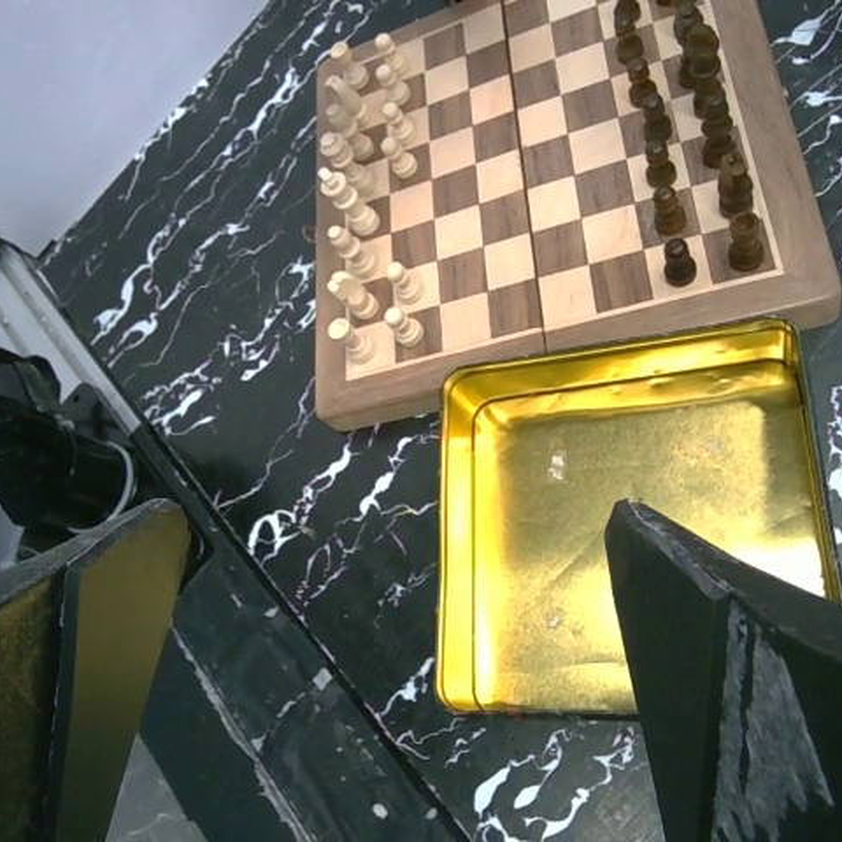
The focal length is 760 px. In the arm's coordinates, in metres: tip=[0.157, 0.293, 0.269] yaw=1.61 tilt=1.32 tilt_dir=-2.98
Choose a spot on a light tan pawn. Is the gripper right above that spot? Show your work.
Light tan pawn: pixel (344, 334)
Spot straight below the gripper: (639, 659)
Gap right in the image ~ -0.129 m
Gap up in the image ~ 0.178 m
Image right, in the arm's axes = (cos(yaw), sin(yaw)) = (cos(1.61), sin(1.61)) = (-0.039, 0.999)
Image up, in the arm's axes = (-sin(yaw), cos(yaw)) = (-0.999, -0.039)
Move = gap right * image right + gap up * image up = -0.129 * (-0.039, 0.999) + 0.178 * (-0.999, -0.039) = (-0.173, -0.136) m
Target = tip + move = (0.157, 0.293) + (-0.173, -0.136) = (-0.016, 0.157) m
Distance to move = sqrt((-0.173)**2 + (-0.136)**2) = 0.220 m
Lined up (within 0.02 m)? 0.220 >= 0.02, so no
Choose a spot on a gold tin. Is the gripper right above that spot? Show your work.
Gold tin: pixel (663, 421)
Spot straight below the gripper: (639, 659)
Gap right in the image ~ 0.029 m
Gap up in the image ~ 0.115 m
Image right, in the arm's axes = (cos(yaw), sin(yaw)) = (cos(1.61), sin(1.61)) = (-0.039, 0.999)
Image up, in the arm's axes = (-sin(yaw), cos(yaw)) = (-0.999, -0.039)
Move = gap right * image right + gap up * image up = 0.029 * (-0.039, 0.999) + 0.115 * (-0.999, -0.039) = (-0.116, 0.024) m
Target = tip + move = (0.157, 0.293) + (-0.116, 0.024) = (0.041, 0.317) m
Distance to move = sqrt((-0.116)**2 + 0.024**2) = 0.118 m
Lined up (within 0.02 m)? 0.118 >= 0.02, so no
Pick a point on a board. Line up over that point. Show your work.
Board: pixel (525, 237)
Spot straight below the gripper: (639, 659)
Gap right in the image ~ -0.029 m
Gap up in the image ~ 0.230 m
Image right, in the arm's axes = (cos(yaw), sin(yaw)) = (cos(1.61), sin(1.61)) = (-0.039, 0.999)
Image up, in the arm's axes = (-sin(yaw), cos(yaw)) = (-0.999, -0.039)
Move = gap right * image right + gap up * image up = -0.029 * (-0.039, 0.999) + 0.230 * (-0.999, -0.039) = (-0.229, -0.038) m
Target = tip + move = (0.157, 0.293) + (-0.229, -0.038) = (-0.072, 0.255) m
Distance to move = sqrt((-0.229)**2 + (-0.038)**2) = 0.232 m
Lined up to begin with (within 0.02 m)? 0.232 >= 0.02, so no
